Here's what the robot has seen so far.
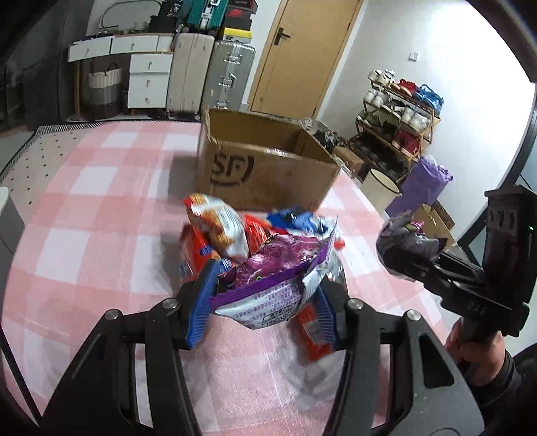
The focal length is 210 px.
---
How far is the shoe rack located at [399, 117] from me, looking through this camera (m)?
1.24m
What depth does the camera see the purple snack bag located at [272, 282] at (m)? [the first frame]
0.09m
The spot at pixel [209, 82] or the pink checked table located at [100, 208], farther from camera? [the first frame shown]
the spot at pixel [209, 82]
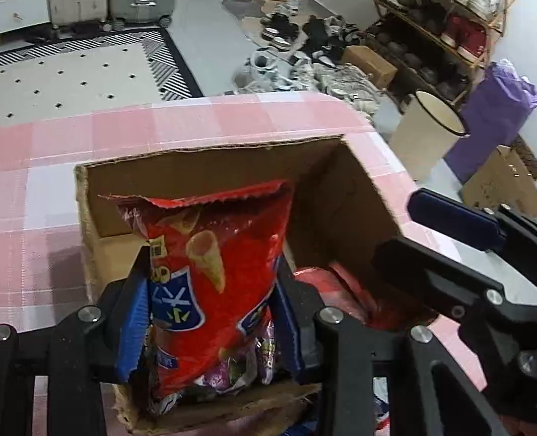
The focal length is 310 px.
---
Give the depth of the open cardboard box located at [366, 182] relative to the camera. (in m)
0.23m
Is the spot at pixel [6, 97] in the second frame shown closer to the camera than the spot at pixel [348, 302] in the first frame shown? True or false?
false
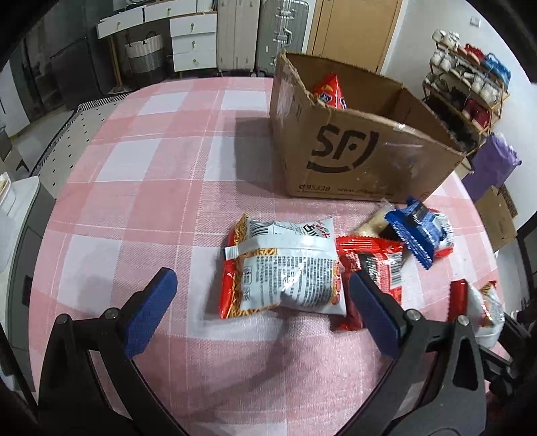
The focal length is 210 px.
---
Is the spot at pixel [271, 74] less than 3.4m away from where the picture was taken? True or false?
true
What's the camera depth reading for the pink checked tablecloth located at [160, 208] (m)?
0.19m
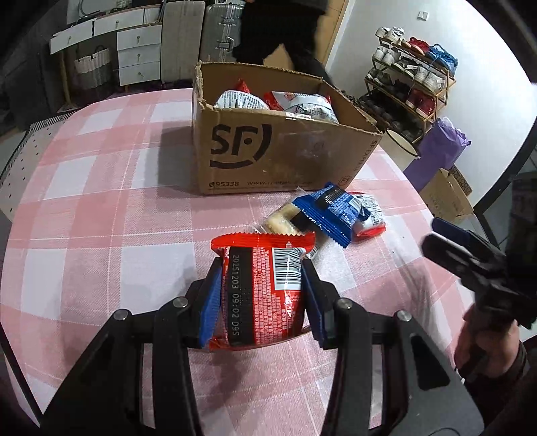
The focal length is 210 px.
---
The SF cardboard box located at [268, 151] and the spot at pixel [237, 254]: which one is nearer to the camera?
the spot at pixel [237, 254]
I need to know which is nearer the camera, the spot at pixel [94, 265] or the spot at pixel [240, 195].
the spot at pixel [94, 265]
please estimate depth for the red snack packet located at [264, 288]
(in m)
0.09m
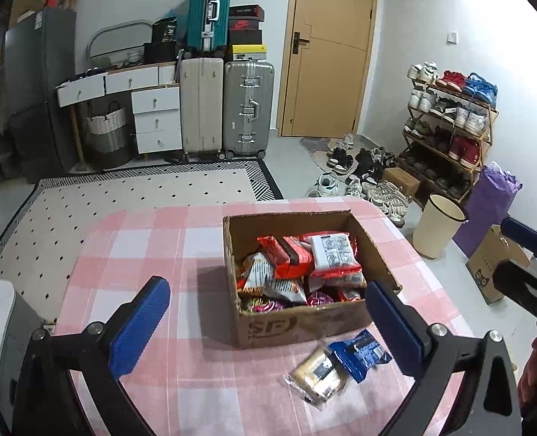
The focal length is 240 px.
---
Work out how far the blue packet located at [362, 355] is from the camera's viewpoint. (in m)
0.23m
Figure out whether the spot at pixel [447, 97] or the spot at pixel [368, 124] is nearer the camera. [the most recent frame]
the spot at pixel [447, 97]
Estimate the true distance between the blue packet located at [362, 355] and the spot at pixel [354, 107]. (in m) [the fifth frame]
2.63m
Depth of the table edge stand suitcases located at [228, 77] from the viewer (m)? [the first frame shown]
1.41m
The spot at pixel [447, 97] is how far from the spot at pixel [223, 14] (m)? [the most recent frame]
1.67m
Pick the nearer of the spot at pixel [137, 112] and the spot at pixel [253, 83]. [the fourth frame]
the spot at pixel [253, 83]
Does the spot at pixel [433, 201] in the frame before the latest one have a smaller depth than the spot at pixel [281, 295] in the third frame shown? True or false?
false
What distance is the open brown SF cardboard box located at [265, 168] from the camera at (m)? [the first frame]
0.27m
